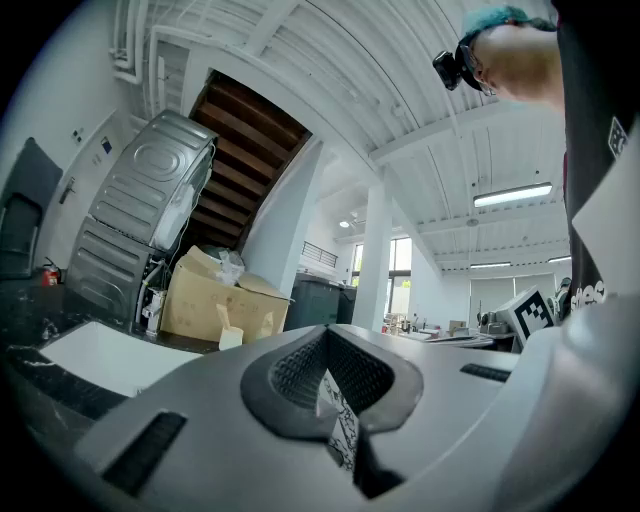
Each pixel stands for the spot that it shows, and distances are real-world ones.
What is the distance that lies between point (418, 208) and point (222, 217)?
10.794 ft

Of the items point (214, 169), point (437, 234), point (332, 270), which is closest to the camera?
point (214, 169)

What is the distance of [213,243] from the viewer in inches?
82.55

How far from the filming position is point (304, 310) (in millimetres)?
1202

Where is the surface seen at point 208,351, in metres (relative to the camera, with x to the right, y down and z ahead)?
(-0.422, 0.369, 0.427)

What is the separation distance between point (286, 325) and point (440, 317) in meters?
5.990

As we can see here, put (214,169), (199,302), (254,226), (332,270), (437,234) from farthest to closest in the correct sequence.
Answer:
(332,270) → (437,234) → (254,226) → (214,169) → (199,302)

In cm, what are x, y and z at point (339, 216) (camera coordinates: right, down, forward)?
(53.7, -110.3, 447.7)

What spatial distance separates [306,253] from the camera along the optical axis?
4630 mm

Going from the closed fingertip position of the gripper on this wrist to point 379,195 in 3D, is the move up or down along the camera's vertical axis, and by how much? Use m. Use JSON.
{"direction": "up", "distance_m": 0.772}

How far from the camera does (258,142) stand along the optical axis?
137.1cm

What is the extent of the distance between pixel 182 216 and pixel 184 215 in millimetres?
40

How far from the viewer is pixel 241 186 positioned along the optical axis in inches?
67.11

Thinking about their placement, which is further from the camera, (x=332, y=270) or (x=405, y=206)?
(x=332, y=270)

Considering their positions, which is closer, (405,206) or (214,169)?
(214,169)

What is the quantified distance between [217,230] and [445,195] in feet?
12.026

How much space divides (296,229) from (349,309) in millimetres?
1089

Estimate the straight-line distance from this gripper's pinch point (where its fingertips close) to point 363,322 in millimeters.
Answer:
1431

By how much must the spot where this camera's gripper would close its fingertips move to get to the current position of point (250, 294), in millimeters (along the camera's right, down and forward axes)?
(-321, 130, 508)

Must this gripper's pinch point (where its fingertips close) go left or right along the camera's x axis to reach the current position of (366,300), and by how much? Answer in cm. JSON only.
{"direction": "right", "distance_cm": 42.9}

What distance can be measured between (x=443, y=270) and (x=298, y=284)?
623.7 centimetres

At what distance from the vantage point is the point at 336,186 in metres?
3.649

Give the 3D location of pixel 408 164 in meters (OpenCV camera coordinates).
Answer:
(1.158, -1.183, 1.691)

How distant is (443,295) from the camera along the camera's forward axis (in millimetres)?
4683

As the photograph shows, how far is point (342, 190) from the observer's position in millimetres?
3580

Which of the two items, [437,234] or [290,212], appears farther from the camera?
[437,234]

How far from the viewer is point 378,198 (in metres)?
1.753
